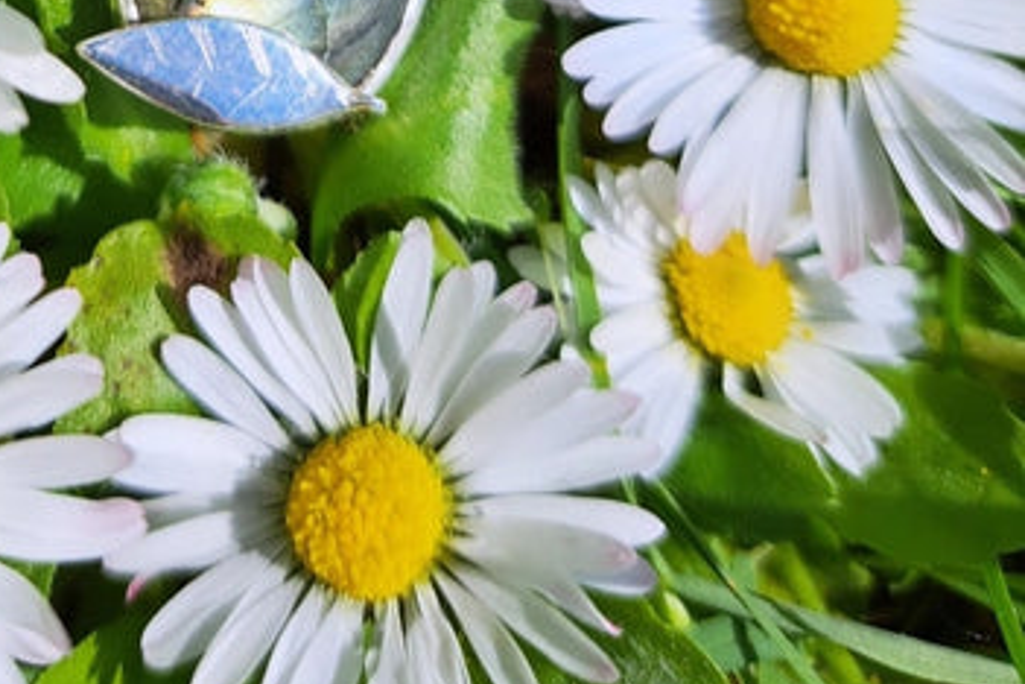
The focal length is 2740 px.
Q: Give me the range from the camera to the green leaf located at [448, 103].
(A) 12cm
(B) 21cm
A: (A) 12cm
